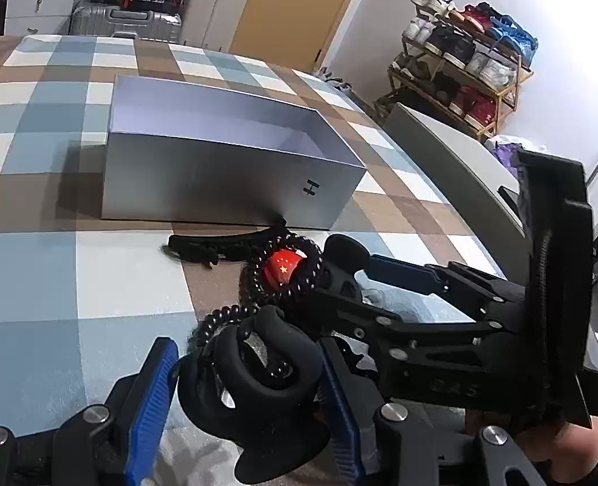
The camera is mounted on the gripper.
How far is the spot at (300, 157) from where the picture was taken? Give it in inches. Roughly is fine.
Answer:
9 inches
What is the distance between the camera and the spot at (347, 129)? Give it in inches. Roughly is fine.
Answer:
20 inches
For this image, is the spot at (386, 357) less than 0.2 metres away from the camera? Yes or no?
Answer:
yes
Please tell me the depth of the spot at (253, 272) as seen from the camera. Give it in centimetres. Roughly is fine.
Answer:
21 centimetres
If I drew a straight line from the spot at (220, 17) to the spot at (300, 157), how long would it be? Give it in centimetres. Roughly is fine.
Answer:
165 centimetres
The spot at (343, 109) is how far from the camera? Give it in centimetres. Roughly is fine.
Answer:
59 centimetres
